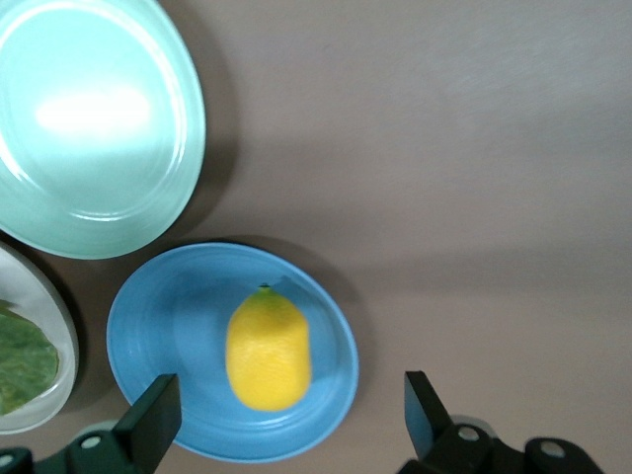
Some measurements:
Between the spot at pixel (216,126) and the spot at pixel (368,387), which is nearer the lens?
The spot at pixel (216,126).
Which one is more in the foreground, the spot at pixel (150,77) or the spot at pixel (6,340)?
The spot at pixel (150,77).
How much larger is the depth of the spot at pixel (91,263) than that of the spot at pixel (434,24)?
8 centimeters.
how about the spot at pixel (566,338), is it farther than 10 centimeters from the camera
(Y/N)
Y.
